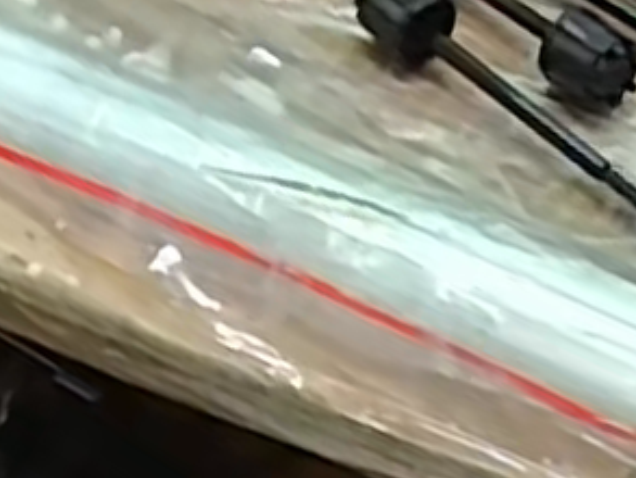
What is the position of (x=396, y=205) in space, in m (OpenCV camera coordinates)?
(0.013, -0.005, 0.227)

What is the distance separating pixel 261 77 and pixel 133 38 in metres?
0.027

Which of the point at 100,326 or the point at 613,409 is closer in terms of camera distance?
the point at 613,409

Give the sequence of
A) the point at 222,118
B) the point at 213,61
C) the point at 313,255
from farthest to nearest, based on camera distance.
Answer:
the point at 213,61
the point at 222,118
the point at 313,255

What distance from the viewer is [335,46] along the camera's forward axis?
0.288 meters

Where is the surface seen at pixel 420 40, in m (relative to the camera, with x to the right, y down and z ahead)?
(0.020, -0.039, 0.280)

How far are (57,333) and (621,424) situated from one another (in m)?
0.099

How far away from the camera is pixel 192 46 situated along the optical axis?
0.927ft

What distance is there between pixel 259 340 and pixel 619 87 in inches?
3.55

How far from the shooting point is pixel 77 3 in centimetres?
29.0

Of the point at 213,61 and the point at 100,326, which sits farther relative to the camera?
the point at 213,61

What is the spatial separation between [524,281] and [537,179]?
0.047 meters

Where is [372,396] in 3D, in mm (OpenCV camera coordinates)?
(8, 24, 219)

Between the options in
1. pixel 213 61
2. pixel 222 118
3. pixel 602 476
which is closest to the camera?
pixel 602 476

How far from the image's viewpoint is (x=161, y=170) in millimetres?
243

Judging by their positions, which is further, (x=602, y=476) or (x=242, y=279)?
(x=242, y=279)

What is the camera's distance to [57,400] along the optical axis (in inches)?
15.05

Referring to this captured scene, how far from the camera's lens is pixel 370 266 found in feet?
0.732

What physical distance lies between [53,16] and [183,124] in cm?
5.1

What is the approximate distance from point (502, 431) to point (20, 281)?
89 mm

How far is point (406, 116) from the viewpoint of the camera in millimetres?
273

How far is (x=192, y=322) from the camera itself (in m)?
0.232

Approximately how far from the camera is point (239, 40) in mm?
285
